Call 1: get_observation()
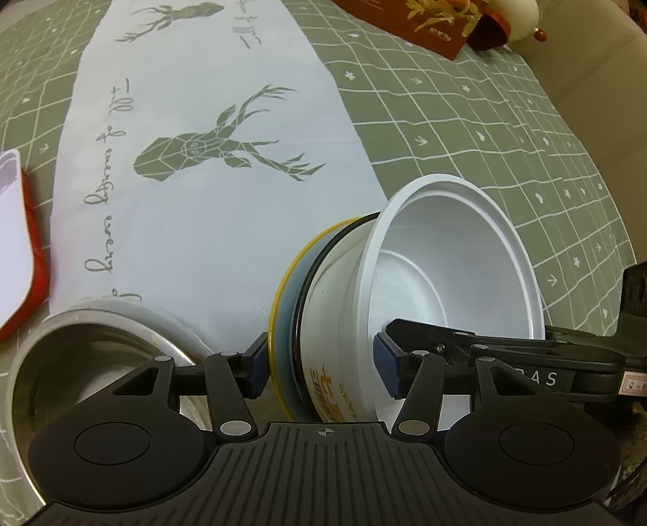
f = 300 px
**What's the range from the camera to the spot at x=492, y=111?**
13.8 inches

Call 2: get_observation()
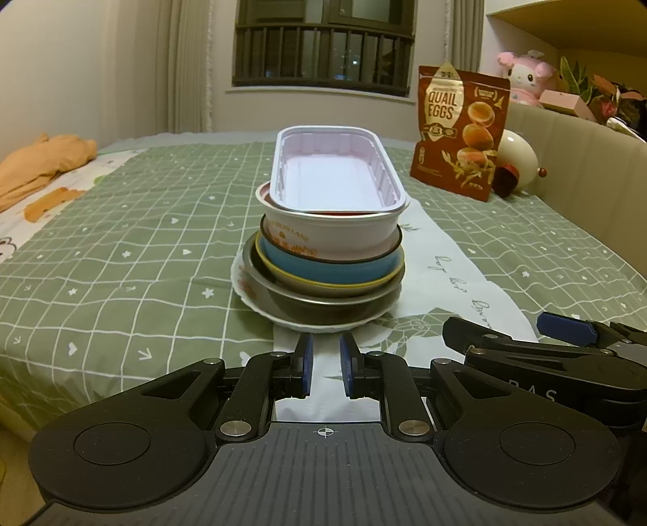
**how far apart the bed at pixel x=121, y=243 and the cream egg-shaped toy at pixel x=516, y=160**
39.6 inches

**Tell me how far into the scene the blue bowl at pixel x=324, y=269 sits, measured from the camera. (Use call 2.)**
10.1 inches

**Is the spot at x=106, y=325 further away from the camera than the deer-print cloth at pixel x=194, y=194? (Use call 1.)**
no

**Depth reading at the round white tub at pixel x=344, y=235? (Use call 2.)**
9.6 inches

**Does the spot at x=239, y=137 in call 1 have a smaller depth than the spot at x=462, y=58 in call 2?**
yes

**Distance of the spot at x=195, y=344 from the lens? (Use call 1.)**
6.4 inches

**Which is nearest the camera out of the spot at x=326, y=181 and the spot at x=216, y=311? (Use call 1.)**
the spot at x=216, y=311

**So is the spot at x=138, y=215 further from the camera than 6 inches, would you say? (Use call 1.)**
yes

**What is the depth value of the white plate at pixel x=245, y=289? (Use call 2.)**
11.3 inches

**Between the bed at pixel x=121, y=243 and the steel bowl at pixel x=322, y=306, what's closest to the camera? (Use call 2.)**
the steel bowl

